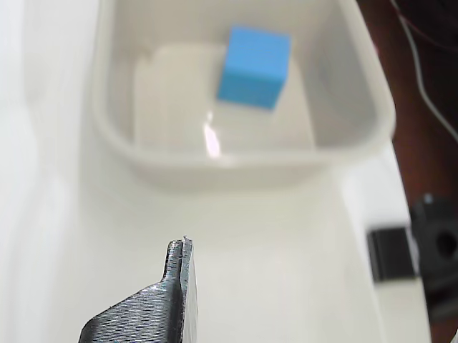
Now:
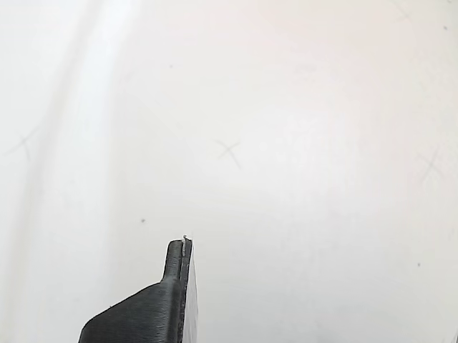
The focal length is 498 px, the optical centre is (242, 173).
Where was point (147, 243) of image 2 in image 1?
out of view
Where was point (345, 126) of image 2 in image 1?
out of view
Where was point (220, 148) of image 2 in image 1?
out of view
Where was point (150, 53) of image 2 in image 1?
out of view
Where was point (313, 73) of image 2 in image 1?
out of view
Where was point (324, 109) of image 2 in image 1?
out of view
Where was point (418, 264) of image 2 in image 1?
out of view
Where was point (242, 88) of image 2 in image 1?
out of view
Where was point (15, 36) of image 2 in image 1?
out of view
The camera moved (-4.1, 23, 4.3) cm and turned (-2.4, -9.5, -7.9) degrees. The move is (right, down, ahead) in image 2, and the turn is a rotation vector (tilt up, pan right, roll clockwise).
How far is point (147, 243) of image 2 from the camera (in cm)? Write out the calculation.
In image 1: out of view, so can't triangulate
Depth ~ 21.5 cm
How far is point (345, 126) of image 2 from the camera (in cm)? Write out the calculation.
In image 1: out of view, so can't triangulate
Depth ~ 24.6 cm
